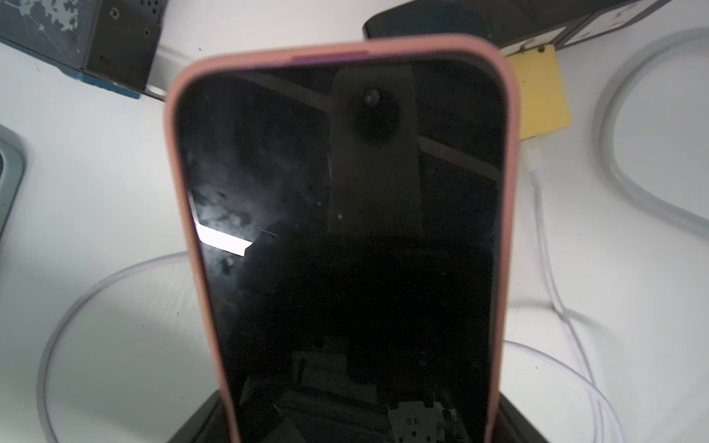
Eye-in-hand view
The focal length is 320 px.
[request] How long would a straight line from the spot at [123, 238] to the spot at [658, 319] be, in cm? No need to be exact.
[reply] Approx. 36cm
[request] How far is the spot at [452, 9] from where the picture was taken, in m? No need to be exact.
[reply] Approx. 0.15m
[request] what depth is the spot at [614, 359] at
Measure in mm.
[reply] Approx. 204mm
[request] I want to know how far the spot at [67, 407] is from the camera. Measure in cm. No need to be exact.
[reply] Approx. 23cm
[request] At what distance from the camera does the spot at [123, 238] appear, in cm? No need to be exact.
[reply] Approx. 22cm
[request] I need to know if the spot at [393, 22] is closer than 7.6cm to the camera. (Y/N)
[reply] N
